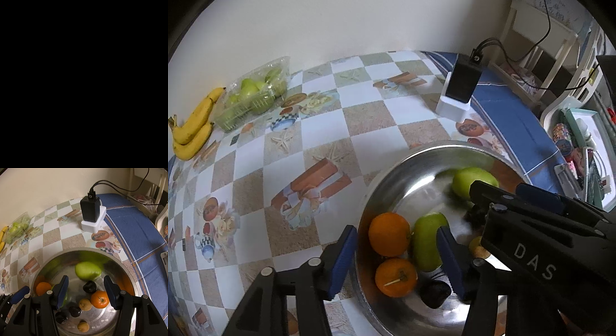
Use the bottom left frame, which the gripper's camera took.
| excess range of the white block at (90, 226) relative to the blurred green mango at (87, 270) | 0.060 m. |
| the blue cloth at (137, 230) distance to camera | 0.211 m. |
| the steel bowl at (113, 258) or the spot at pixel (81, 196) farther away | The spot at pixel (81, 196). |
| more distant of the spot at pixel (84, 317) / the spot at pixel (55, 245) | The spot at pixel (55, 245). |
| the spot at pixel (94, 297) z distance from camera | 0.126 m. |
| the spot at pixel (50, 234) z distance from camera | 0.249 m. |
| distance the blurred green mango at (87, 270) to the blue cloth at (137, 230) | 0.211 m. |
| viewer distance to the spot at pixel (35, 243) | 0.243 m. |
